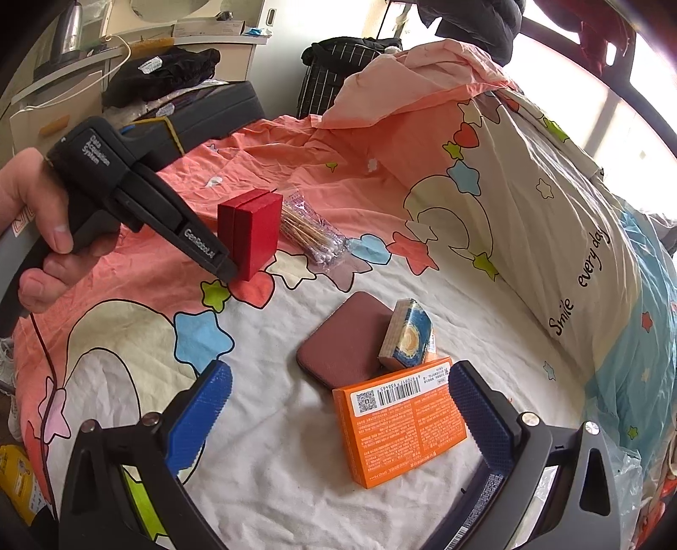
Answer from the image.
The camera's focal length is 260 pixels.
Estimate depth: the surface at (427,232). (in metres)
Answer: 0.400 m.
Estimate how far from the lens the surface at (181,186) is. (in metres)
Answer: 0.328 m.
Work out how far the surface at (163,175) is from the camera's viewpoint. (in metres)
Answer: 0.334 m.
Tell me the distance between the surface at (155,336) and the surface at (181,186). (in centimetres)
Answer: 26.0 cm.
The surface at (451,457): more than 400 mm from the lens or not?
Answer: No.
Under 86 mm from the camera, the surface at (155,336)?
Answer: No.
